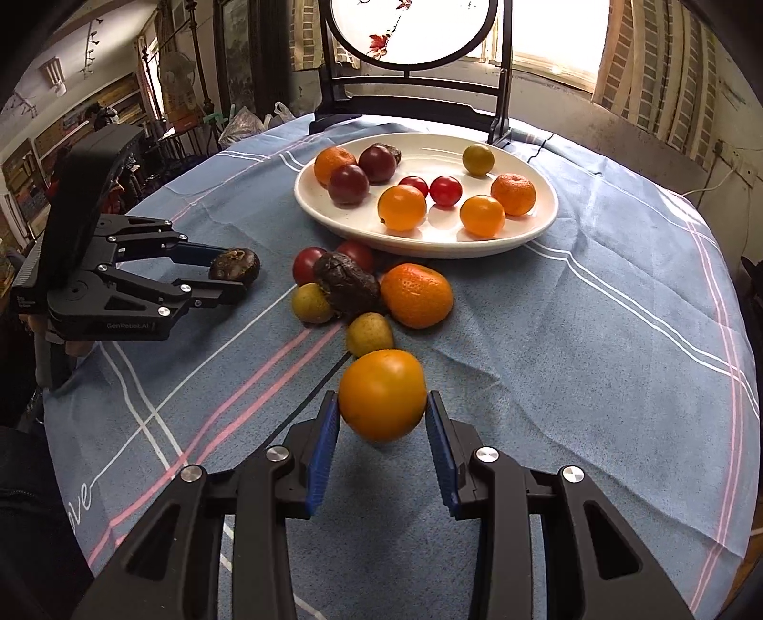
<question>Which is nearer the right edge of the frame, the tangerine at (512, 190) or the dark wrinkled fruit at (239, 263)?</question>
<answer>The tangerine.</answer>
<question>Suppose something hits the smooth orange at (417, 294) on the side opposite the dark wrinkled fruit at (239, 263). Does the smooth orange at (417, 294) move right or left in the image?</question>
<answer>Left.</answer>
